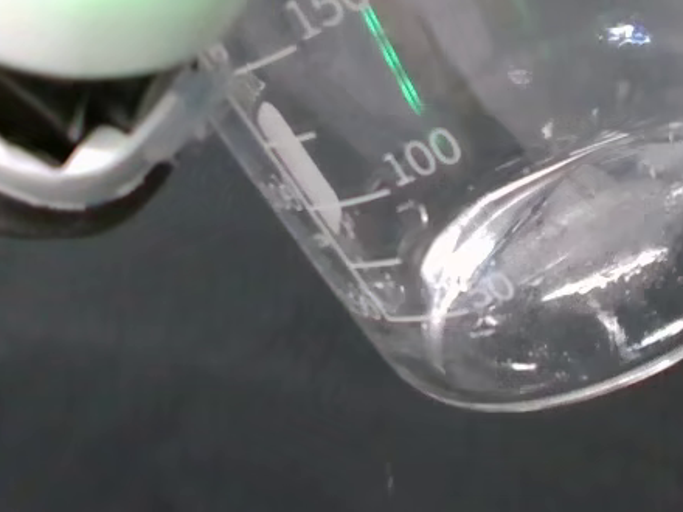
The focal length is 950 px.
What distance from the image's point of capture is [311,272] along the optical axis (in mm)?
280

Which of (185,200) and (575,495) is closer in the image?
(575,495)

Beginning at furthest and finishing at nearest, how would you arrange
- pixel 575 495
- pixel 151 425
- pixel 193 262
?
pixel 193 262
pixel 151 425
pixel 575 495

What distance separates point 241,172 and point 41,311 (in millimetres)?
80

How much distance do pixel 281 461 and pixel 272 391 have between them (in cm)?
2.4

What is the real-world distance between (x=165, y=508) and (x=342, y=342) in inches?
2.47

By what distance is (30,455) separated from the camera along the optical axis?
263mm

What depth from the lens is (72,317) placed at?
301 mm

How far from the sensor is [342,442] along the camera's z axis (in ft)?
0.759

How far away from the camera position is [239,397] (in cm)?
25.3

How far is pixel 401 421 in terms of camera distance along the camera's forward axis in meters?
0.230

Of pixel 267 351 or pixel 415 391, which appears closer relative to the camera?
pixel 415 391

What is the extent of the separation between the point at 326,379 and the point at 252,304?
0.136 ft

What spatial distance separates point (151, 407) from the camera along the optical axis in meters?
0.261

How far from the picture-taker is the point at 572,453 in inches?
8.22

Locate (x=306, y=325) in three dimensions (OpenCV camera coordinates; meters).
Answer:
(-0.010, 0.019, 0.265)

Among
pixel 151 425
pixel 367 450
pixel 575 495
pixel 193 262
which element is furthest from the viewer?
pixel 193 262

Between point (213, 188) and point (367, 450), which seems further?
point (213, 188)

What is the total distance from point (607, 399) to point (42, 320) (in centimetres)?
18.0

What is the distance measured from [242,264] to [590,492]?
0.133 metres

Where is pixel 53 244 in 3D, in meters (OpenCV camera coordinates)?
(-0.100, -0.004, 0.333)

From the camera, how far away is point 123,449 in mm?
253

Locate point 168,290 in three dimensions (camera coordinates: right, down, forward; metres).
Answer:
(-0.054, 0.011, 0.295)
